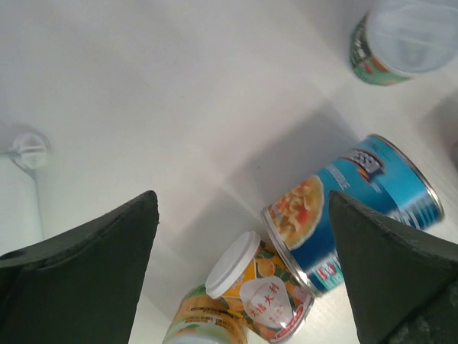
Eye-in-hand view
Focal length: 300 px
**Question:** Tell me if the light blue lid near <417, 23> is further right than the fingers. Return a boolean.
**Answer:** true

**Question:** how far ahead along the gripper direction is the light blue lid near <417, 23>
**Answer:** ~12.1 centimetres

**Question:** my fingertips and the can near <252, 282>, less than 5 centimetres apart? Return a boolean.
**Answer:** false

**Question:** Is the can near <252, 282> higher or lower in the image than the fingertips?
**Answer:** lower

